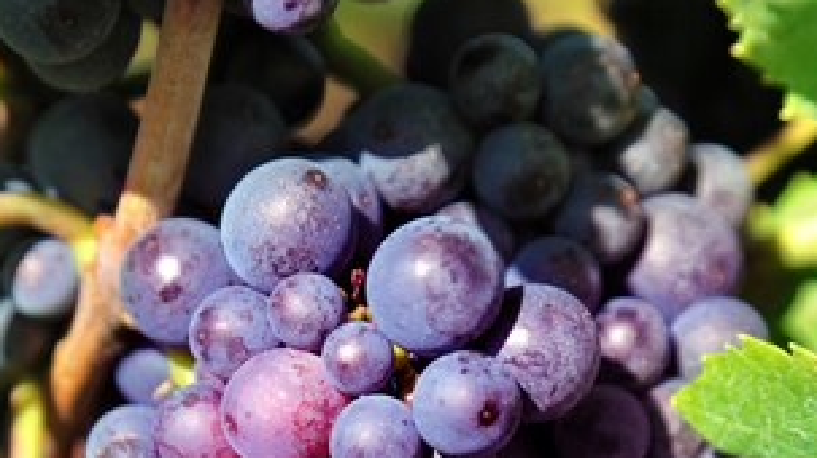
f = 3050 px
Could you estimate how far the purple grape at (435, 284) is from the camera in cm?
About 31 cm
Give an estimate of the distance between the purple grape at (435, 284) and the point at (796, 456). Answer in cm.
About 5 cm
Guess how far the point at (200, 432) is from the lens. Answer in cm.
About 32 cm
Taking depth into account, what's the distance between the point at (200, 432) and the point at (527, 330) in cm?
About 4 cm
